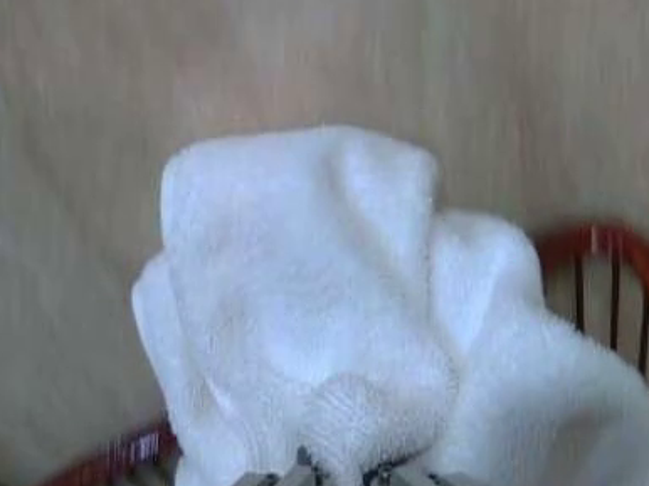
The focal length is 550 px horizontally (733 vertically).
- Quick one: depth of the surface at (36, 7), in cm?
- The depth of the surface at (36, 7) is 21 cm.
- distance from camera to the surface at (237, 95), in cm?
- The distance from the camera to the surface at (237, 95) is 24 cm.
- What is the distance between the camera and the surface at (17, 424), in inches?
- The estimated depth of the surface at (17, 424) from the camera is 13 in.
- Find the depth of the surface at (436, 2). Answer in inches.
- The surface at (436, 2) has a depth from the camera of 9 in.
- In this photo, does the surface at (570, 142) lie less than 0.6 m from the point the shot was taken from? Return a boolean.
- True
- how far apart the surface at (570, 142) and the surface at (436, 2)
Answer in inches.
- The surface at (570, 142) and the surface at (436, 2) sit about 4 in from each other.
